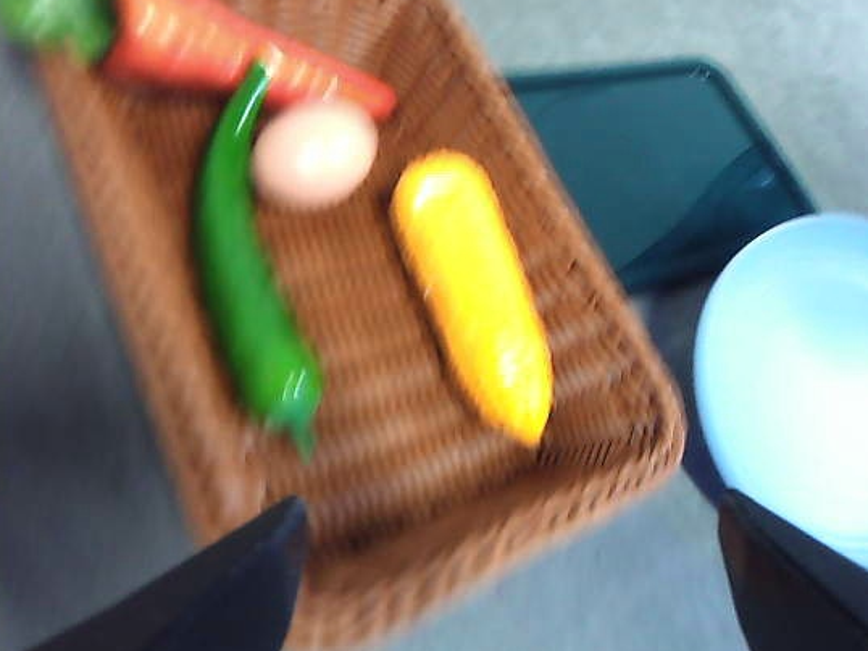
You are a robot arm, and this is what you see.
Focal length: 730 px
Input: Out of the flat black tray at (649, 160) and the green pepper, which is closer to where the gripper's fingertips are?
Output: green pepper
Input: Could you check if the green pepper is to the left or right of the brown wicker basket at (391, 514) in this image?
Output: left
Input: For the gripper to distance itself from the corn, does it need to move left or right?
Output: right
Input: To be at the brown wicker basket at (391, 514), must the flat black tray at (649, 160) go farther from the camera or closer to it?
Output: closer
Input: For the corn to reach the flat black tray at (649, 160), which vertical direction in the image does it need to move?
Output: up
